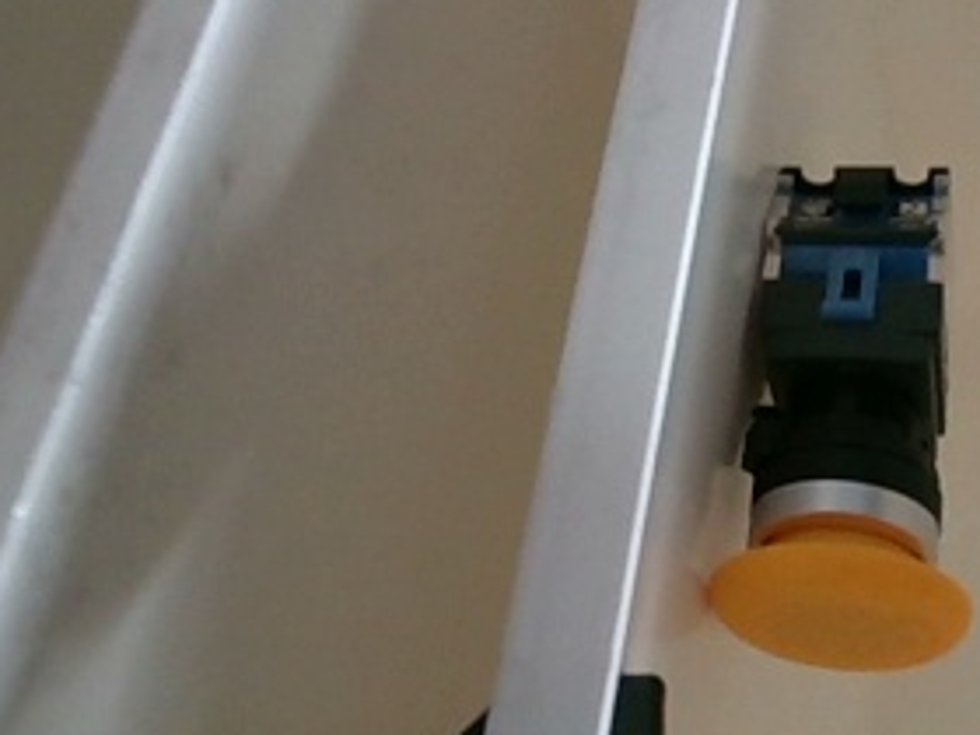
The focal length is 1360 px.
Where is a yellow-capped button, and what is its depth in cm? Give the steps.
Location: (838, 596)
Edges: (732, 560), (961, 637)
Apparent size = √((961 − 732)² + (637 − 560)²) = 242 px
Real size ≈ 3.5 cm
Depth = focal length × real size ÷ apparent size = 1360 × 3.5 ÷ 242 = 19.7 cm
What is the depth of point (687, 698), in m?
0.192
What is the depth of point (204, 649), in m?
0.178
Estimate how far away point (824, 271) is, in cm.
21.7
